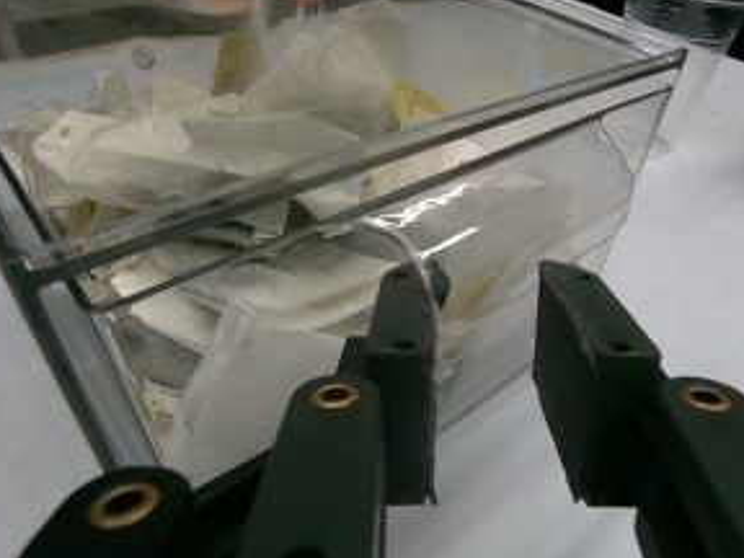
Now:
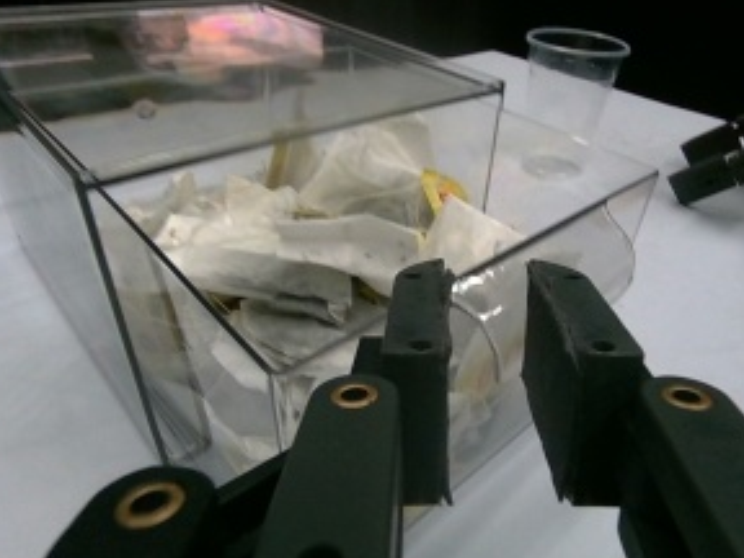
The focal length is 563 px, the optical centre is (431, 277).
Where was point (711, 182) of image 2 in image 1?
out of view
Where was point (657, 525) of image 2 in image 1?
on the gripper
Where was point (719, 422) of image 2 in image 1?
on the gripper
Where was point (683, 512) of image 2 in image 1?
on the gripper
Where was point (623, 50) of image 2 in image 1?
out of view
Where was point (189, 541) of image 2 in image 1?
on the gripper
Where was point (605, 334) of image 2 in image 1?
on the gripper
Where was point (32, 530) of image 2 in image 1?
out of view
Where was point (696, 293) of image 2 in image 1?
out of view
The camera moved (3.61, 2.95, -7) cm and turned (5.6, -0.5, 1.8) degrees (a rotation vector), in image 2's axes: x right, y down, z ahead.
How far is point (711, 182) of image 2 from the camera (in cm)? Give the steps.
Same point in image 1: out of view, so can't triangulate
Depth by eye ≈ 38.0 cm
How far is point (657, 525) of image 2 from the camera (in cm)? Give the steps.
Same point in image 1: it moves with the camera, so can't triangulate
Depth by eye ≈ 6.9 cm
